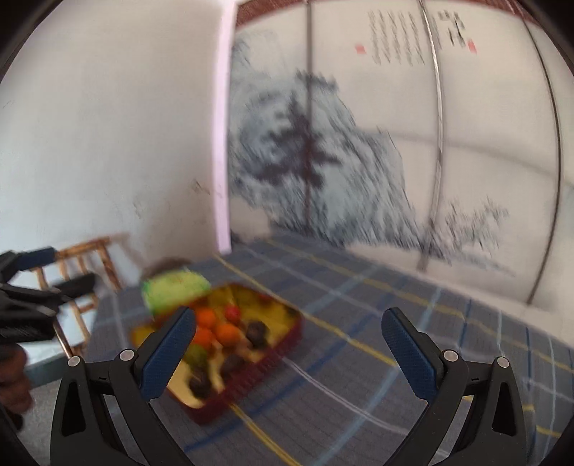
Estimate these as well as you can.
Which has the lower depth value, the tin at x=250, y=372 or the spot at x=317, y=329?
tin at x=250, y=372
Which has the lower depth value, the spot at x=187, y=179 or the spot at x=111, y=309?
spot at x=111, y=309
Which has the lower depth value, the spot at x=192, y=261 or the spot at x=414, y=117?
spot at x=414, y=117
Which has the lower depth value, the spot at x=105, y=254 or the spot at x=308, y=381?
spot at x=308, y=381
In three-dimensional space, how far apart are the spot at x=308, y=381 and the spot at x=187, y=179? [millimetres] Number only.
1075
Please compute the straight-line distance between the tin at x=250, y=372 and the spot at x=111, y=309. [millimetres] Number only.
366
